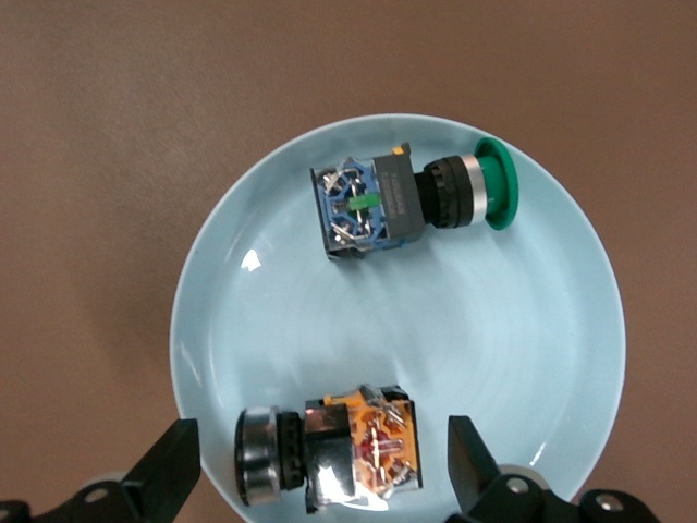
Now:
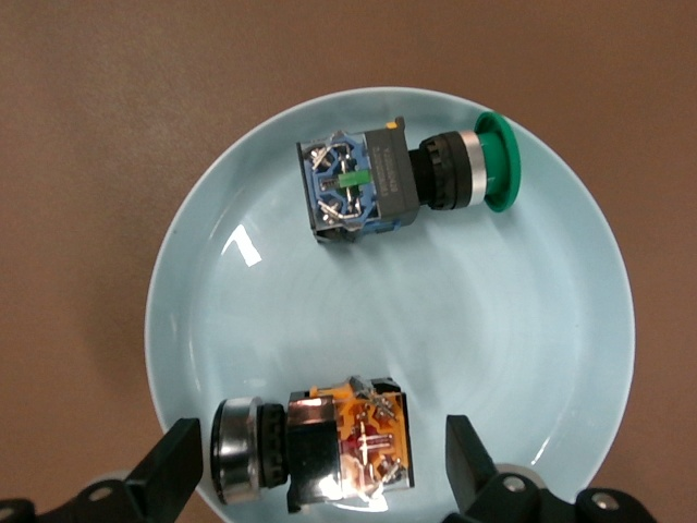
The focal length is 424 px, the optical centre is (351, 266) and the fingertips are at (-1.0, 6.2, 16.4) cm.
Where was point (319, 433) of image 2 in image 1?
[335, 439]
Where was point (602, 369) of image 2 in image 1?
[596, 375]
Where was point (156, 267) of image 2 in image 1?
[179, 287]
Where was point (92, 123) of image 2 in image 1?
[112, 147]
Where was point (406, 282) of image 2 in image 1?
[412, 295]
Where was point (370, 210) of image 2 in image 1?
[379, 231]
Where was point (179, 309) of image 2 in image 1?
[200, 325]
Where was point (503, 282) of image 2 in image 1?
[503, 294]
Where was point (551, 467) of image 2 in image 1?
[550, 468]
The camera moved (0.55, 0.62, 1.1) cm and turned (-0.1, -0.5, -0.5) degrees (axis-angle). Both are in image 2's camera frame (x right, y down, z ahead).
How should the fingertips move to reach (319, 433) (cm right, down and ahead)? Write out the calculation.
Match in image 1: (335, 439)
Lens distortion: small
Without the rotation = (335, 439) rotated by (0.1, 0.5, 0.5) degrees = (337, 438)
Disparity in x = 337 - 319 = 18 px
Pixels from centre = 337 - 351 = -14 px
Depth = (focal length * move right - pixels from centre * move ahead) / disparity = (424 * 0.55 - (-14) * 1.1) / 18 = (233.2 - (-15.4)) / 18 = 248.6 / 18 = 13.8 cm
Right of the camera = (x - centre x) * depth / focal length = (319 - 351) * 13.8 / 424 = -1.0 cm
Down from the camera = (y - centre y) * depth / focal length = (433 - 266) * 13.8 / 424 = 5.4 cm
From the fingertips = (right, down, depth) - fingertips = (-1.0, 5.4, 13.8) - (-1.0, 6.2, 16.4) = (0.0, -0.8, -2.6) cm
Is that point where the fingertips would close? maybe
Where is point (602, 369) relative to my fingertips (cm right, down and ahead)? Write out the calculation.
Match in image 1: (596, 375)
Lens distortion: small
Without the rotation = (596, 375) rotated by (0.1, 0.5, 0.5) degrees = (600, 377)
Disparity in y = 377 - 369 = 8 px, too small to triangulate
Estimated depth ≈ 16.8 cm
Right of the camera ≈ 10.1 cm
Down from the camera ≈ 4.2 cm
From the fingertips = (right, down, depth) - fingertips = (10.1, 4.2, 16.8) - (-1.0, 6.2, 16.4) = (11.1, -2.0, 0.4) cm
Is that point where the fingertips would close? no
